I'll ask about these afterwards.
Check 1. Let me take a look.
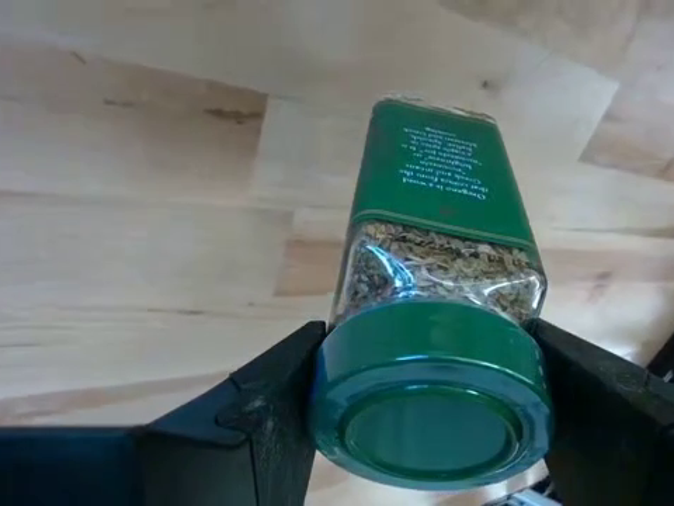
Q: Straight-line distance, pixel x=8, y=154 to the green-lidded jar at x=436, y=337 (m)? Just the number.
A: 0.133
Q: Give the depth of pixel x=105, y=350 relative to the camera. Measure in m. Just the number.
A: 0.188
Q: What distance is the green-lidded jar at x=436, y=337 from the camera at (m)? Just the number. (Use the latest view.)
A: 0.073
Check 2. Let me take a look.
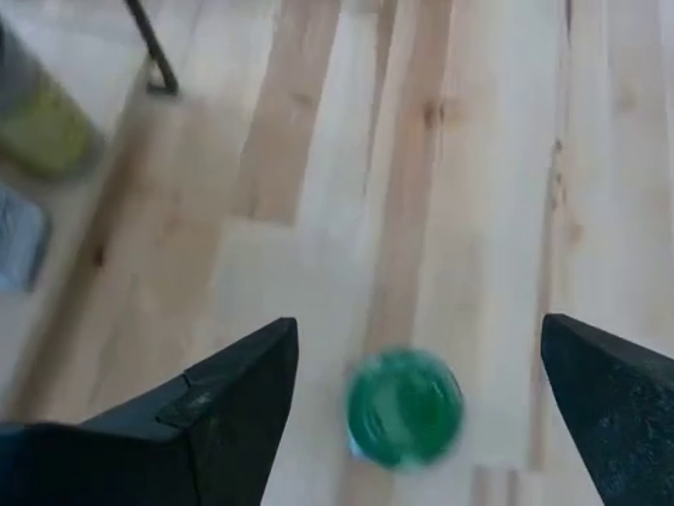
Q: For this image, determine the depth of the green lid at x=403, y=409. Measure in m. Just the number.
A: 0.162
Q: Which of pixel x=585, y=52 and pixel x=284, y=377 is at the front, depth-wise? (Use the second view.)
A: pixel x=284, y=377
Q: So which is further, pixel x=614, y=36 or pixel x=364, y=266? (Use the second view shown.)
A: pixel x=614, y=36
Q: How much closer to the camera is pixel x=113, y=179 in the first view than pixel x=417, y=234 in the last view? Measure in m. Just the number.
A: 0.149
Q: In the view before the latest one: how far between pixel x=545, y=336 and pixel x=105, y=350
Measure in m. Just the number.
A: 0.169
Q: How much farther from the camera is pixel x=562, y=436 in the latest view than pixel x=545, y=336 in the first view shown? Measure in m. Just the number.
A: 0.176
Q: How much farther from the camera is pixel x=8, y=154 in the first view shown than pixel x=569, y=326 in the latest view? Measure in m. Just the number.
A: 0.046
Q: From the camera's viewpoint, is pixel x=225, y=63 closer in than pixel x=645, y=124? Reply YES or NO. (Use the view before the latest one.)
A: YES
